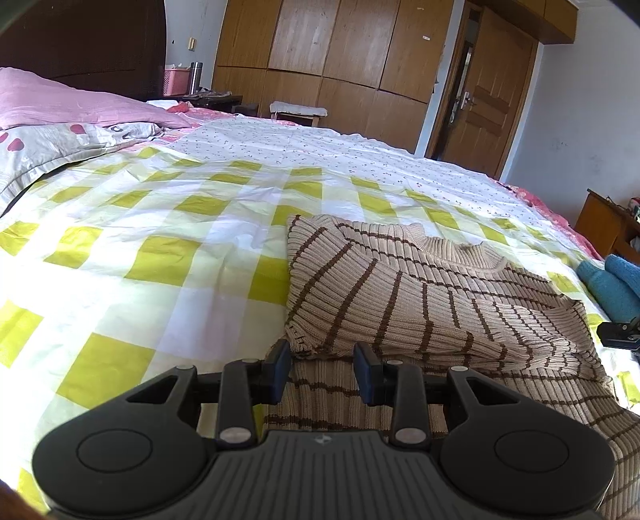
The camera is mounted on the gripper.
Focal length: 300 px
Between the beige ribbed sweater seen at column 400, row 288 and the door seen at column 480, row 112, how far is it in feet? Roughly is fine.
About 10 ft

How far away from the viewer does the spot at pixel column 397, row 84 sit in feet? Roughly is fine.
About 6 ft

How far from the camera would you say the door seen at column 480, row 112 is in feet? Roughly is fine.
About 7 ft

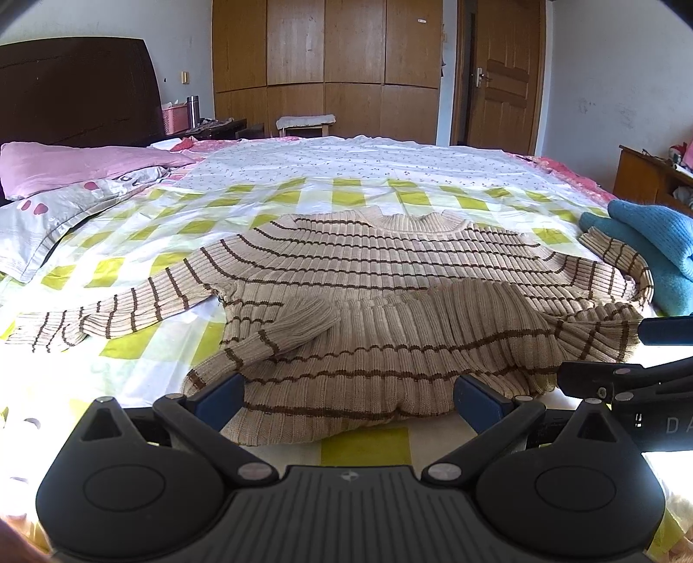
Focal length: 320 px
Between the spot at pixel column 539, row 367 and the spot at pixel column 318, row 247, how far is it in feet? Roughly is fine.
About 1 ft

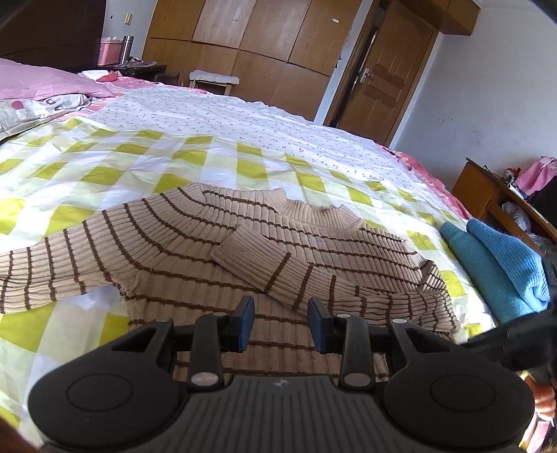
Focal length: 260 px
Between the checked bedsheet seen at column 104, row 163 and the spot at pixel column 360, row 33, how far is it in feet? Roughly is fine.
About 10 ft

